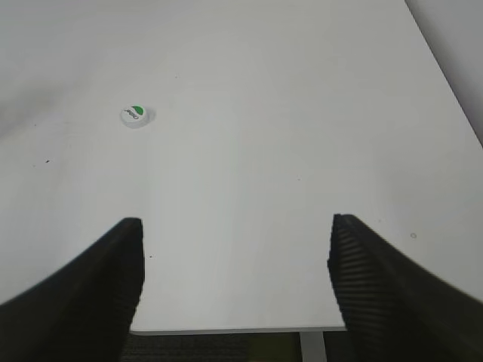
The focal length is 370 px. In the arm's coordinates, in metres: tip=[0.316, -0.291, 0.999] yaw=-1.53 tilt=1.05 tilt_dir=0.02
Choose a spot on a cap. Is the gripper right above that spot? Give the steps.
Cap: at (134, 115)
Going straight down, the gripper lands at: (227, 361)
Gap right in the image ≈ -0.114 m
Gap up in the image ≈ 0.269 m
Image right, in the arm's axes = (cos(yaw), sin(yaw)) = (cos(-1.53), sin(-1.53)) = (0.041, -0.999)
Image up, in the arm's axes = (-sin(yaw), cos(yaw)) = (0.999, 0.041)
Move = gap right × image right + gap up × image up = -0.114 × (0.041, -0.999) + 0.269 × (0.999, 0.041) = (0.264, 0.125) m
Goal = tip + move = (0.316, -0.291) + (0.264, 0.125) = (0.580, -0.166) m
Length of the move = √(0.264² + 0.125²) = 0.292 m
Lined up (within 0.02 m)? 0.292 ≥ 0.02, so no
